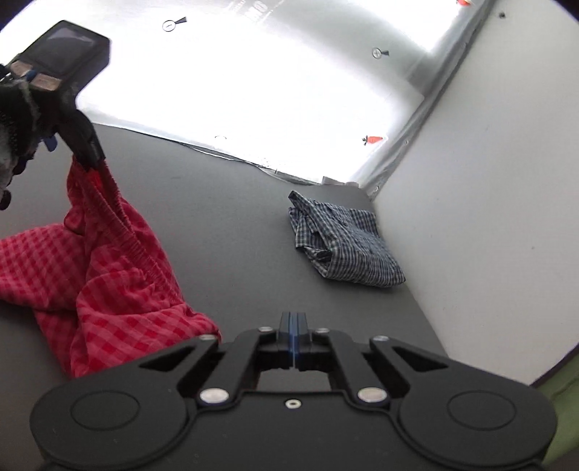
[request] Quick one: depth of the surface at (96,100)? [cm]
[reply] 44.5 cm
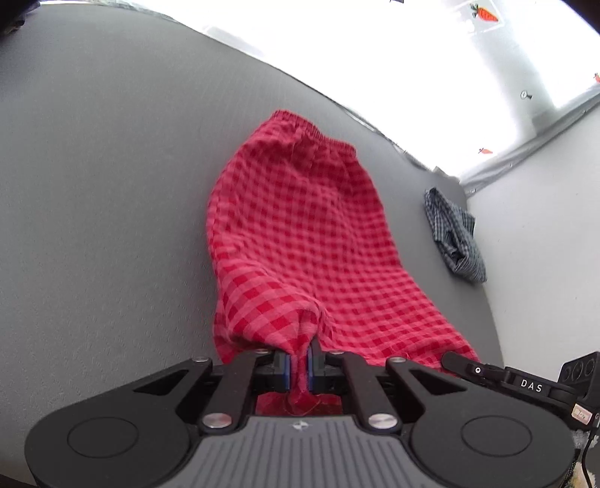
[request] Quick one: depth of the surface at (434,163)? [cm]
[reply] 76.6 cm
